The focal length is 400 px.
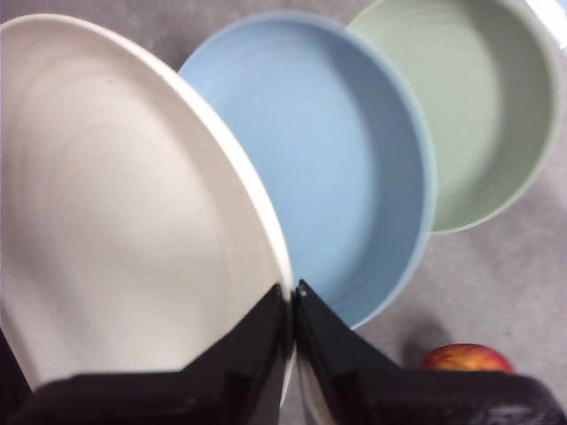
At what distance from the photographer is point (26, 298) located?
0.210m

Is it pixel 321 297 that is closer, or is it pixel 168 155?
pixel 168 155

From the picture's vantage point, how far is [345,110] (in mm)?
239

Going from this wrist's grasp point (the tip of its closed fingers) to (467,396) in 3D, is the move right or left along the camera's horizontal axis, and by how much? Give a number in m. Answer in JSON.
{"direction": "right", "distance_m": 0.023}

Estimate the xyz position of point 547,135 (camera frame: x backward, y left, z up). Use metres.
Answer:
(-0.286, -0.182, 0.055)

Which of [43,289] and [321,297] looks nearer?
[43,289]

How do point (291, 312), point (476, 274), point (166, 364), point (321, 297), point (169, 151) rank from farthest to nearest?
point (476, 274)
point (321, 297)
point (166, 364)
point (169, 151)
point (291, 312)

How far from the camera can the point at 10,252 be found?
0.205 meters

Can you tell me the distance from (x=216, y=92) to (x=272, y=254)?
0.176 meters

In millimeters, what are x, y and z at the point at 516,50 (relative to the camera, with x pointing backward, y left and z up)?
(-296, -166, 119)

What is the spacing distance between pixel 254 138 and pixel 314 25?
8.4 cm

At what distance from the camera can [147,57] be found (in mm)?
125

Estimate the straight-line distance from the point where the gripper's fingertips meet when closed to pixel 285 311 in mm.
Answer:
19

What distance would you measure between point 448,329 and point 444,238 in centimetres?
9.4

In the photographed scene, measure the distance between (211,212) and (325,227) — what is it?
123 millimetres

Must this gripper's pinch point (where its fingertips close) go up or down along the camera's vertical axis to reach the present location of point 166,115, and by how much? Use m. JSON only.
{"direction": "up", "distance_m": 0.062}

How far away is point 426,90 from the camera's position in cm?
33.6

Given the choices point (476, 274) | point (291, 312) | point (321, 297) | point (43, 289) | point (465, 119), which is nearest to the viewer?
point (291, 312)

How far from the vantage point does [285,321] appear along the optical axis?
0.378ft

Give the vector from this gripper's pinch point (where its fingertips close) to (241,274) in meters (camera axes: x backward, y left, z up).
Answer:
(-0.019, 0.018, 0.004)

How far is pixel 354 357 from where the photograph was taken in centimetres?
8.4

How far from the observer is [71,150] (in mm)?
172

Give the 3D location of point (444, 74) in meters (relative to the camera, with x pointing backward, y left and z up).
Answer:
(-0.327, -0.125, 0.112)

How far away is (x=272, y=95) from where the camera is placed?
26.0 cm

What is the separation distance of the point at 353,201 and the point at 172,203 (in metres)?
0.125

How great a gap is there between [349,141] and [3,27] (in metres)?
0.172

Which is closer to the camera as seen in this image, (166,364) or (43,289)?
(166,364)
